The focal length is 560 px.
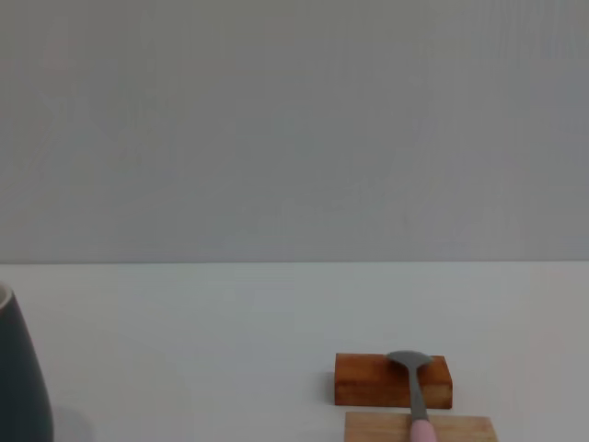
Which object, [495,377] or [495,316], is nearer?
[495,377]

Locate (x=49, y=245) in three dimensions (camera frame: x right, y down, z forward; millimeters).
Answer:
(-233, 21, 520)

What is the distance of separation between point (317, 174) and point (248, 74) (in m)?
0.102

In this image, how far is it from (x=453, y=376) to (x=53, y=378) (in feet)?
0.761

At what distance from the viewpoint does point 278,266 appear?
504 millimetres

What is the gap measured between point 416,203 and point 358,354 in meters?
0.212

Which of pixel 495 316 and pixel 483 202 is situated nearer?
pixel 495 316

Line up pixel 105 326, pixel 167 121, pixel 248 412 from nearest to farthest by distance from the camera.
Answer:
pixel 248 412 < pixel 105 326 < pixel 167 121

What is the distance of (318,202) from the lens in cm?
49.2

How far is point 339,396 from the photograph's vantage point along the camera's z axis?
0.291m

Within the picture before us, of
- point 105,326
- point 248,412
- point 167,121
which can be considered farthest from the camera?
point 167,121

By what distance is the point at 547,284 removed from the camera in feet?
1.483

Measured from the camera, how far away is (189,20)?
45.0 cm

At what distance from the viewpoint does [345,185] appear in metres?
0.487

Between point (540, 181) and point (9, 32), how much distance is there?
0.459 m

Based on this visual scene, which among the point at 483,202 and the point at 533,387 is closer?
the point at 533,387

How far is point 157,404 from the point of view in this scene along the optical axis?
30.2 centimetres

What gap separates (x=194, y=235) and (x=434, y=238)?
217mm

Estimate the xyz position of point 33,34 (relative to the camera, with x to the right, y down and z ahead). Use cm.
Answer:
(-21.8, -15.3, 45.9)

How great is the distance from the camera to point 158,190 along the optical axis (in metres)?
0.496

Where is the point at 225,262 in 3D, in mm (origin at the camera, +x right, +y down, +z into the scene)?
(-69, 38, 515)

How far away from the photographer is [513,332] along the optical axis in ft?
1.222

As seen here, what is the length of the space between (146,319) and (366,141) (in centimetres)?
22.8
